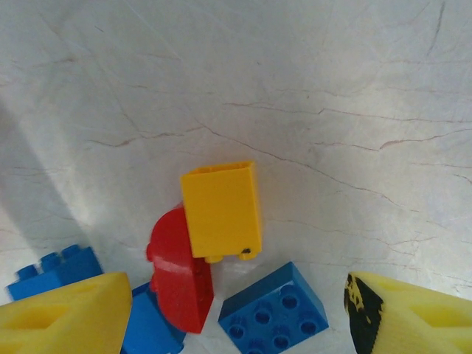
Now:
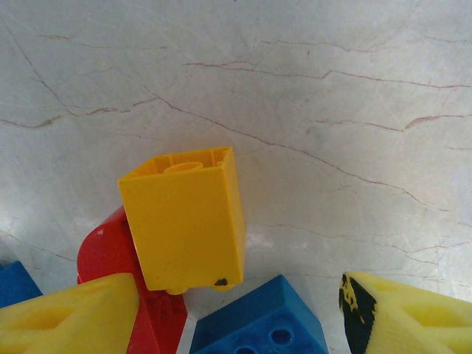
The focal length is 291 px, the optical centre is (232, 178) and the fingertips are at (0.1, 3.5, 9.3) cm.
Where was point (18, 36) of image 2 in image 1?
[114, 86]
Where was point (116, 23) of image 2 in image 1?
[179, 77]
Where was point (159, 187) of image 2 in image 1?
[207, 182]
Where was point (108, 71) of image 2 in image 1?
[170, 108]
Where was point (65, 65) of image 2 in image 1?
[142, 104]
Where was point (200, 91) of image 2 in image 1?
[233, 122]
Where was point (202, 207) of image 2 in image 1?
[235, 195]
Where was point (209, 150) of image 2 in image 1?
[238, 162]
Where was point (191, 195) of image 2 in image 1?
[228, 187]
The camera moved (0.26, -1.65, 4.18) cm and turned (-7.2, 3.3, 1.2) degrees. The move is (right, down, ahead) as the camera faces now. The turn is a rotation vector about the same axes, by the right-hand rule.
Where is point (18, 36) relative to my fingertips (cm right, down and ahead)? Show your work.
Match in image 1: (114, 86)
Lens distortion: small
With the camera's turn undone = (114, 86) rotated by (7.2, -3.3, -1.2) degrees = (85, 44)
Disparity in x = 85 - 18 = 67 px
Pixels from centre = 85 - 232 = -147 px
Depth = (focal length × move right - pixels from centre × move ahead) / disparity = (291 × 0.26 - (-147) × 4.18) / 67 = (75.66 - (-614.46)) / 67 = 690.12 / 67 = 10.3 cm
Right of the camera = (x - centre x) × depth / focal length = (18 - 232) × 10.3 / 291 = -7.6 cm
Down from the camera = (y - centre y) × depth / focal length = (36 - 178) × 10.3 / 291 = -5.0 cm
Offset = (right, down, depth) - fingertips = (-7.6, -5.0, 10.3) - (0.1, 3.5, 9.3) = (-7.7, -8.5, 1.0) cm
Between the fingers? no
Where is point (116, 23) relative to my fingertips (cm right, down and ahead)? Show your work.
Match in image 1: (179, 77)
Lens distortion: small
With the camera's turn undone = (179, 77) rotated by (7.2, -3.3, -1.2) degrees = (155, 34)
Disparity in x = 155 - 116 = 39 px
Pixels from centre = 155 - 232 = -77 px
Depth = (focal length × move right - pixels from centre × move ahead) / disparity = (291 × 0.26 - (-77) × 4.18) / 39 = (75.66 - (-321.86)) / 39 = 397.52 / 39 = 10.2 cm
Right of the camera = (x - centre x) × depth / focal length = (116 - 232) × 10.2 / 291 = -4.1 cm
Down from the camera = (y - centre y) × depth / focal length = (23 - 178) × 10.2 / 291 = -5.4 cm
Offset = (right, down, depth) - fingertips = (-4.1, -5.4, 10.2) - (0.1, 3.5, 9.3) = (-4.2, -8.9, 0.9) cm
Between the fingers? no
